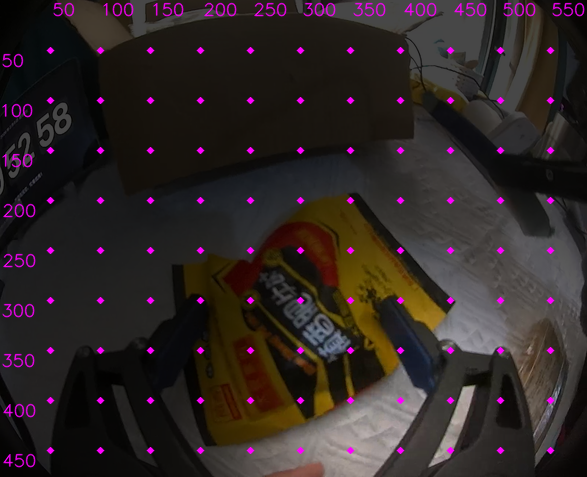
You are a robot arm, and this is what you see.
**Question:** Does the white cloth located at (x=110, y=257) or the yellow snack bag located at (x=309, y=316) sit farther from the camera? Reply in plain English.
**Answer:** Comparing the white cloth located at (x=110, y=257) with the yellow snack bag located at (x=309, y=316), the object at greater depth is the white cloth.

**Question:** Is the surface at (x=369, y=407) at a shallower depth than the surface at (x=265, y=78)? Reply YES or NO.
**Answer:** YES

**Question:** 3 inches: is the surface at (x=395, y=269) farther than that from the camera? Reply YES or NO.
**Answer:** YES

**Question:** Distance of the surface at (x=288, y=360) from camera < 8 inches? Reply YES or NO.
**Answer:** YES

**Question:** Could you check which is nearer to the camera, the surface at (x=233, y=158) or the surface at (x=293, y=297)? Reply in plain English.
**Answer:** Looking at the surface at (x=233, y=158) and the surface at (x=293, y=297), the camera sits closer to the surface at (x=293, y=297).

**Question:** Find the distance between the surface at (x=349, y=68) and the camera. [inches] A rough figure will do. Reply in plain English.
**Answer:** The surface at (x=349, y=68) lies at roughly 5 inches from the camera.

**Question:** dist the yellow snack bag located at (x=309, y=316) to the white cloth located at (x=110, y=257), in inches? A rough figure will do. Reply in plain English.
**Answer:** Going straight from the yellow snack bag located at (x=309, y=316) to the white cloth located at (x=110, y=257) covers 6 inches.

